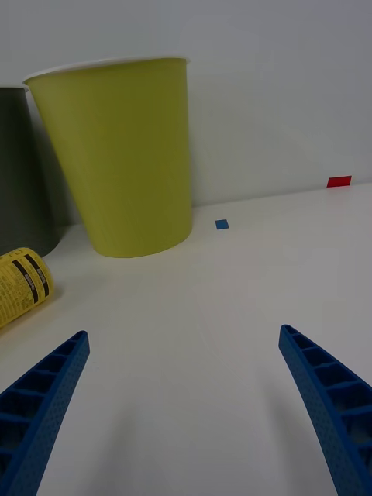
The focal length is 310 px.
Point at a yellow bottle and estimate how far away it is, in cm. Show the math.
Pixel: (23, 280)
Edge pixels: (26, 248), (26, 311)
Apparent size = 311 - 248 = 63 px
Physical size ≈ 6.6 cm
Depth = focal length × physical size / apparent size = 310 × 6.6 / 63 = 32.5 cm
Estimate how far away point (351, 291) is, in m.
0.29
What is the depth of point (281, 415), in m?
0.19
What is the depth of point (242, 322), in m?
0.27
